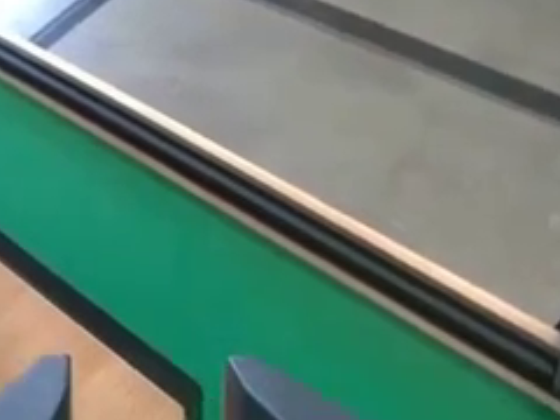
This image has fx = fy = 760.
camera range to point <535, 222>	170.1 centimetres
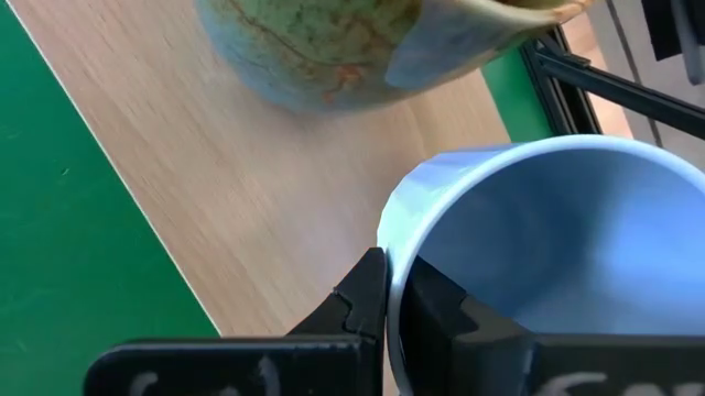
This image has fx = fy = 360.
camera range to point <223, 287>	14.9 centimetres
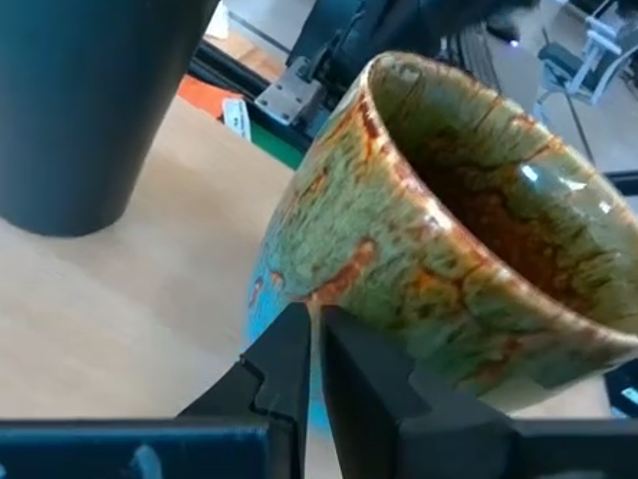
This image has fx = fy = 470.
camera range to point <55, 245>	17.2 centimetres
